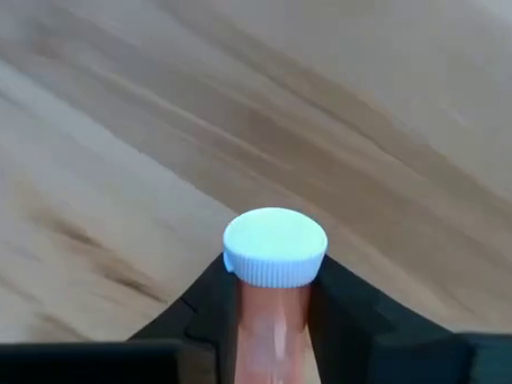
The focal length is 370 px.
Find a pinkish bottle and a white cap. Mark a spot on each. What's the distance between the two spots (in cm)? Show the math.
Pinkish bottle: pixel (270, 328), depth: about 9.2 cm
White cap: pixel (275, 247), depth: about 8.9 cm
Offset across the image: about 2.1 cm
Depth offset = 9.2 - 8.9 = 0.3 cm
Distance = sqrt(offset across the image^2 + depth offset^2) = sqrt(2.1^2 + 0.3^2) = 2.1 cm
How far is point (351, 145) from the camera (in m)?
0.12
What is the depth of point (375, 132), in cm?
11.5
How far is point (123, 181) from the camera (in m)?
0.14
